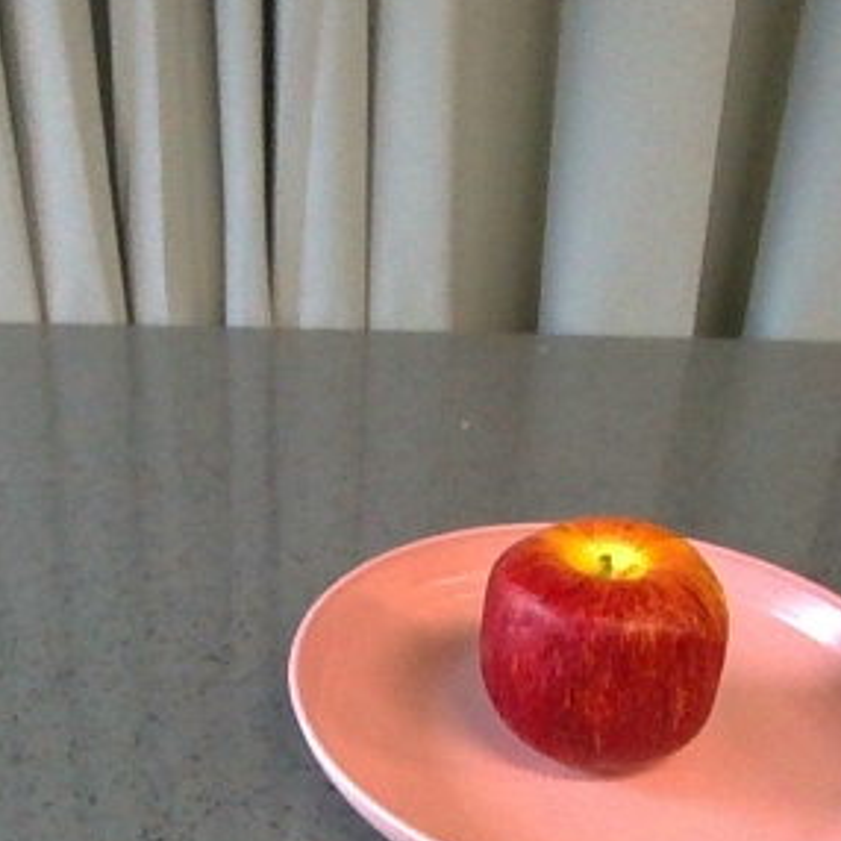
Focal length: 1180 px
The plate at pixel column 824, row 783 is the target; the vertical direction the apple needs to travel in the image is down.
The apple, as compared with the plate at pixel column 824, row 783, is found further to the left in the image.
